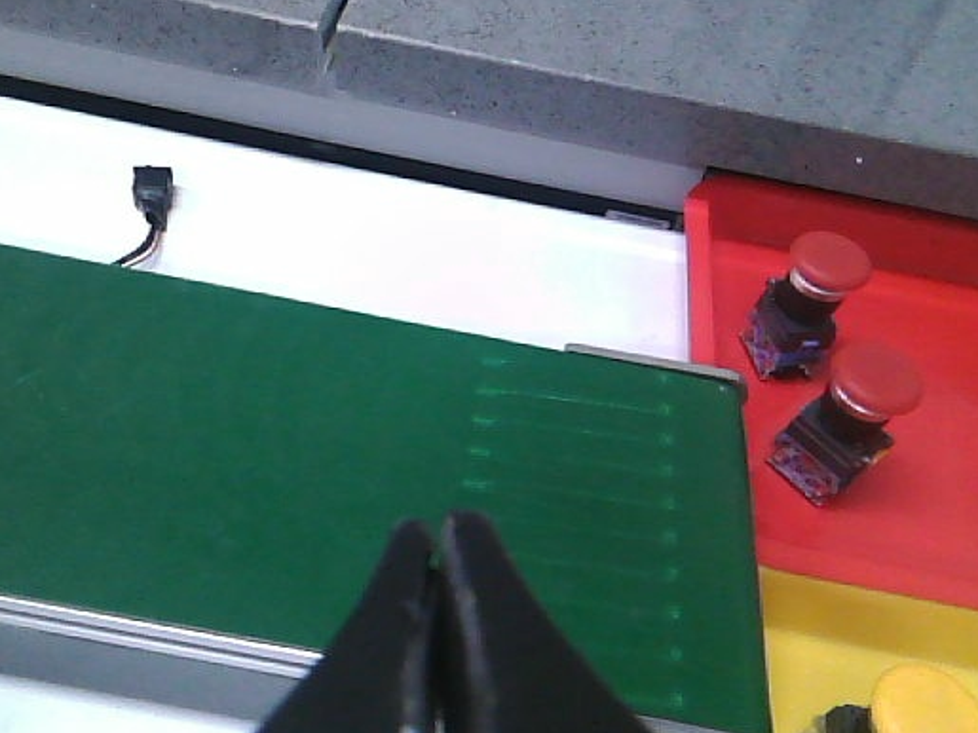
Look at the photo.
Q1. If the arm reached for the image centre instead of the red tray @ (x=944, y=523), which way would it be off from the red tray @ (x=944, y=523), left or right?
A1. left

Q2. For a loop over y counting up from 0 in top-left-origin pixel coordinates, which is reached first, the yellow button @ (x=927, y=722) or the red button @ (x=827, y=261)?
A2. the red button

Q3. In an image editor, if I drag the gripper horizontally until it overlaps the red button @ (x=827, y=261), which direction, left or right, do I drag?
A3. right

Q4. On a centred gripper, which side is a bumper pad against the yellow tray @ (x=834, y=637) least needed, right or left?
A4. left

